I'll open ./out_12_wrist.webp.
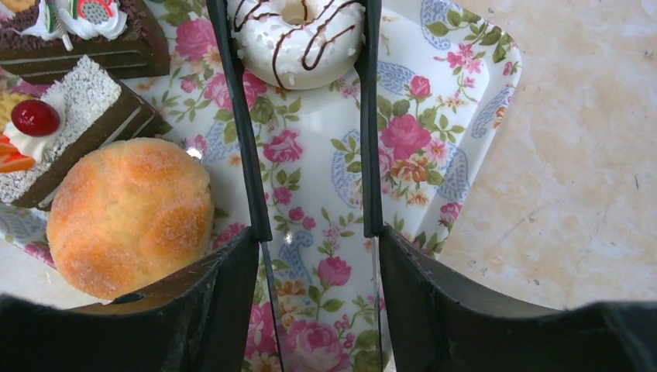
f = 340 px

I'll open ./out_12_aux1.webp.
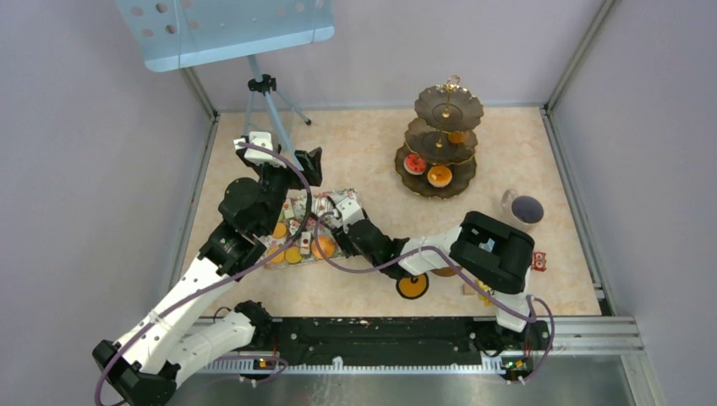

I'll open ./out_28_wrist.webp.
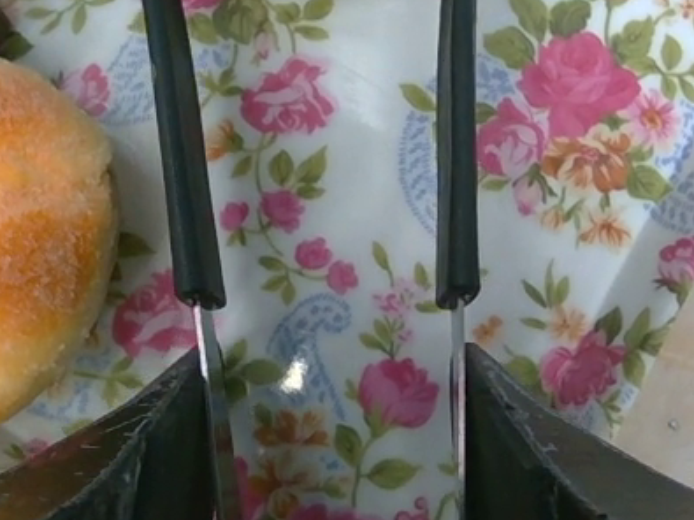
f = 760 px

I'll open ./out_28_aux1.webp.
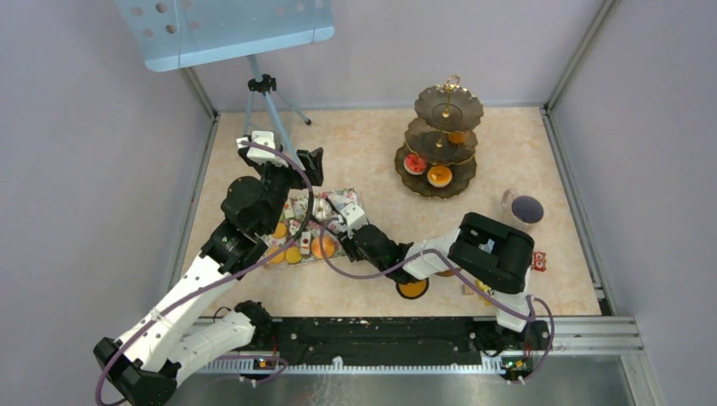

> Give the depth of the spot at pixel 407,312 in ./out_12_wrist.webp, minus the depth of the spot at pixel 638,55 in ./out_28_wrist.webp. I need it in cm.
-7.0 cm
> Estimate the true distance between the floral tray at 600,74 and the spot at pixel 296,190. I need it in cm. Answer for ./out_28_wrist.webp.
About 7.3 cm
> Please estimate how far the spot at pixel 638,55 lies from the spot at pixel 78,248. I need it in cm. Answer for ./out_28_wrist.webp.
About 12.7 cm
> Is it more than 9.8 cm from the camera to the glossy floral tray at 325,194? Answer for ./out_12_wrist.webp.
Yes
